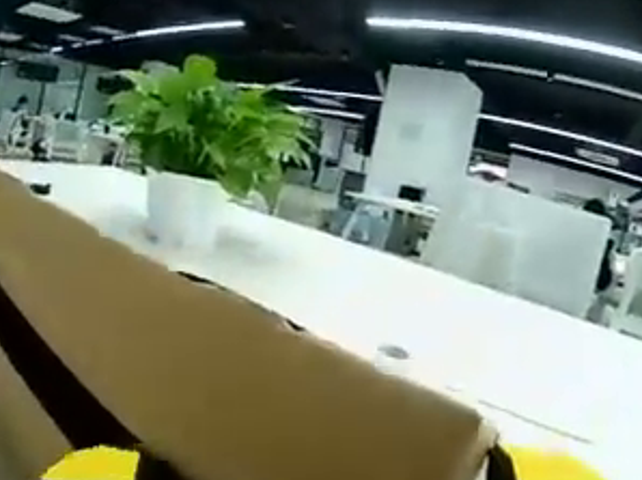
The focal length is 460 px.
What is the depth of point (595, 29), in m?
2.784
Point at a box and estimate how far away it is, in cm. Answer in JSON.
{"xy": [369, 468], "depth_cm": 7.6}
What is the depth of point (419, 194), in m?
5.476
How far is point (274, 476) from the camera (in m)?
0.082
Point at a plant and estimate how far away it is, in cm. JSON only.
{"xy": [201, 128], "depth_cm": 70.6}
